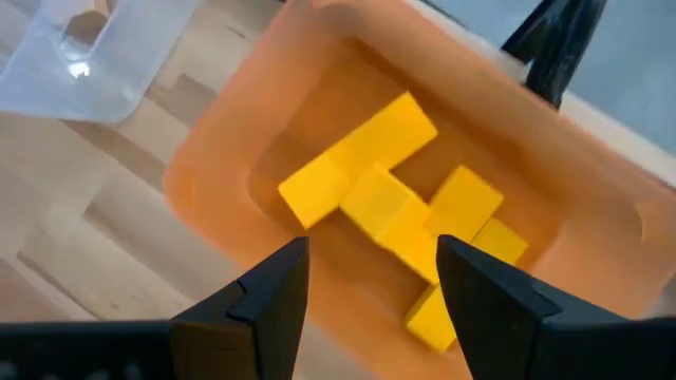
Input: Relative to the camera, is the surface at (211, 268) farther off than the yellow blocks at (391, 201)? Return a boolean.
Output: True
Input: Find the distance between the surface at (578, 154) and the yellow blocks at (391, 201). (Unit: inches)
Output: Straight line: 3.4 in.
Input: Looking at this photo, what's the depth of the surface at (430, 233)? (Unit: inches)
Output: 7.6 in from the camera.
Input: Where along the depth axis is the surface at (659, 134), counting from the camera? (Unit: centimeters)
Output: It's 100.8 cm away.
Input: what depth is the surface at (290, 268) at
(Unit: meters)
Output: About 0.083 m from the camera.
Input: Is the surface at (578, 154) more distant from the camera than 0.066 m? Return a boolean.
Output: True
